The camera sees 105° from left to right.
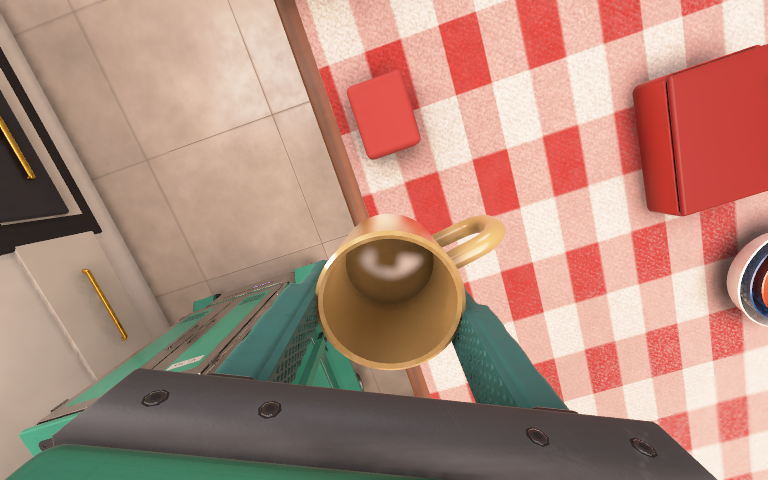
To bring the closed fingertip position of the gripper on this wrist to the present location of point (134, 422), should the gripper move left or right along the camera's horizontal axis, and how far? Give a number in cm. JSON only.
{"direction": "left", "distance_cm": 4.9}

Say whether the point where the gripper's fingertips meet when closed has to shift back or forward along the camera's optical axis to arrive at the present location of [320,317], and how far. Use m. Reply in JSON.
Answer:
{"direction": "back", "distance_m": 0.054}

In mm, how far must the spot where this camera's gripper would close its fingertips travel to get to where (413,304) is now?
26

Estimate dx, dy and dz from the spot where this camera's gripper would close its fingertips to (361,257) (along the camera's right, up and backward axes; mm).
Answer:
(-18, 18, -12)

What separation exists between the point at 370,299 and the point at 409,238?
0.097 m

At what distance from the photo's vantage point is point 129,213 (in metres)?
1.268

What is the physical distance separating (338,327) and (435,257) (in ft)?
0.266

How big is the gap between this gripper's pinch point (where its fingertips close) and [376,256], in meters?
0.023

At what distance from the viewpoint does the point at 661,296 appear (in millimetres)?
527

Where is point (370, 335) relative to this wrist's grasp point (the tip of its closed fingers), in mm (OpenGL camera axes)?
(-10, -27, 25)

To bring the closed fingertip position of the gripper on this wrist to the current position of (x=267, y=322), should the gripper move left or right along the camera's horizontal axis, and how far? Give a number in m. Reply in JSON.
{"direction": "left", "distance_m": 0.047}

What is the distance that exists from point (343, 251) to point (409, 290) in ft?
0.307

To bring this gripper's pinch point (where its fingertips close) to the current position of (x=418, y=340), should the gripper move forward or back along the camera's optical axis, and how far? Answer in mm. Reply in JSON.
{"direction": "back", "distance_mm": 34}

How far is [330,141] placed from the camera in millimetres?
470

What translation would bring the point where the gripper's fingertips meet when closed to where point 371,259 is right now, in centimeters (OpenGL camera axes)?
(-1.1, 1.6, -1.2)

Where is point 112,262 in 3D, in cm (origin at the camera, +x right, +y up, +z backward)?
(-109.3, -9.1, -120.8)

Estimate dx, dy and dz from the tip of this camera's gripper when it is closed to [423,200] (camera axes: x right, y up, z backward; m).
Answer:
(0.062, 0.094, -0.280)

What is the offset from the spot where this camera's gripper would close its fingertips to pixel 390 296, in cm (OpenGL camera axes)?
(0.3, -1.2, -1.8)

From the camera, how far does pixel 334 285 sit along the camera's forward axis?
0.590 ft

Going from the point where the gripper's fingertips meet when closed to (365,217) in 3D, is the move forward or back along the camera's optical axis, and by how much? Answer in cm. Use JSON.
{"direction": "forward", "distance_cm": 29.2}
